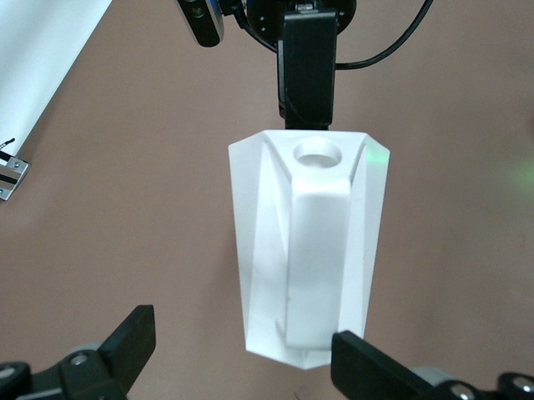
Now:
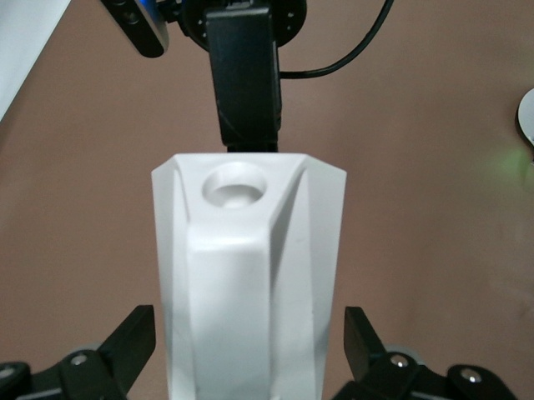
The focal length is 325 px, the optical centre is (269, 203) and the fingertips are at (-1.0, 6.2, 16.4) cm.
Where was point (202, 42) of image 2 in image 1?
[259, 36]
